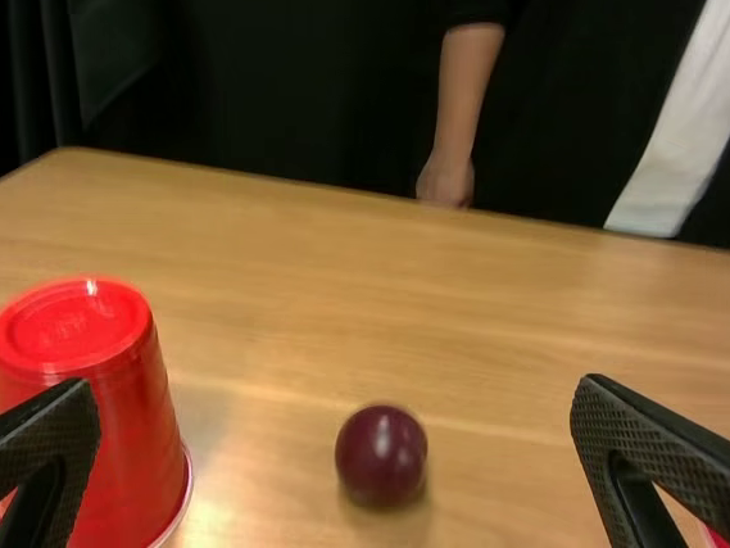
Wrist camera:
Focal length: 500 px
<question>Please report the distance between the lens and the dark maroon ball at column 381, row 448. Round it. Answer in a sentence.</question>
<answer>The picture puts the dark maroon ball at column 381, row 448 at a depth of 0.26 m.</answer>
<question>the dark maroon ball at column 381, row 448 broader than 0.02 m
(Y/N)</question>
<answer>Y</answer>
